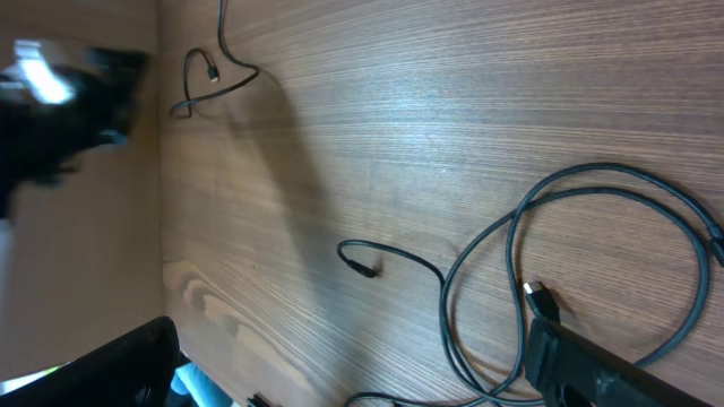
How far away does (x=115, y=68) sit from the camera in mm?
443

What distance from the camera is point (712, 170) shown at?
0.254 meters

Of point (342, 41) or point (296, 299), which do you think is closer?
point (342, 41)

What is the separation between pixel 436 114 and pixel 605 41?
0.155 m

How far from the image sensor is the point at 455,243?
386mm

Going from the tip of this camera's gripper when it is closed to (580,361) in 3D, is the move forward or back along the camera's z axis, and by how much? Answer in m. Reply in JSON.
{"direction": "back", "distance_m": 0.020}

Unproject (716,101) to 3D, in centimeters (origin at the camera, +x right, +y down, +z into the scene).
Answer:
(24.6, -7.0, 25.0)

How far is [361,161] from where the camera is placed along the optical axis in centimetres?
45.7

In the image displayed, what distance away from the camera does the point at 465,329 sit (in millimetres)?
386

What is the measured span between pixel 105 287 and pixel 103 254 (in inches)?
2.98

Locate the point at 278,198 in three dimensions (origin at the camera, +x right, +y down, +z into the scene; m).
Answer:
(-0.123, -0.007, 0.570)

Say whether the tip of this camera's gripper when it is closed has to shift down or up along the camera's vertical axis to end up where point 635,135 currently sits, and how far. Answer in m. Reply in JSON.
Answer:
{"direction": "up", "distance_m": 0.087}

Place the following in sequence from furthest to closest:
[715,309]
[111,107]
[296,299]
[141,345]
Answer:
[296,299] > [111,107] > [715,309] > [141,345]

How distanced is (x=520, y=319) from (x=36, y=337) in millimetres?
904

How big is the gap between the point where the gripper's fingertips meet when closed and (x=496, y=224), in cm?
28.0

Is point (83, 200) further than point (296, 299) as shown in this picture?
Yes

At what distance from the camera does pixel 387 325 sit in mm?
454

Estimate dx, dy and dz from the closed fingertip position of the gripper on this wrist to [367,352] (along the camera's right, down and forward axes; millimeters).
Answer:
(12, 162, 386)

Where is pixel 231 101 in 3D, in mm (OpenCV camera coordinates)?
(-218, -175, 629)

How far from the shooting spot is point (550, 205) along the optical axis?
322 mm

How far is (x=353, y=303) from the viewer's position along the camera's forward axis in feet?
1.601

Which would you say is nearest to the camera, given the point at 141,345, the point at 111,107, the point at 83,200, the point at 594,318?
the point at 141,345

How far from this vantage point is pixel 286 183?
55.5 cm

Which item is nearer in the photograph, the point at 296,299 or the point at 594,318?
the point at 594,318

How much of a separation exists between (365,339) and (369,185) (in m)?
0.202

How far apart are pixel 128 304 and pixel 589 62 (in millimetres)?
977

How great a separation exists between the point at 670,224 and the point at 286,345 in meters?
0.521
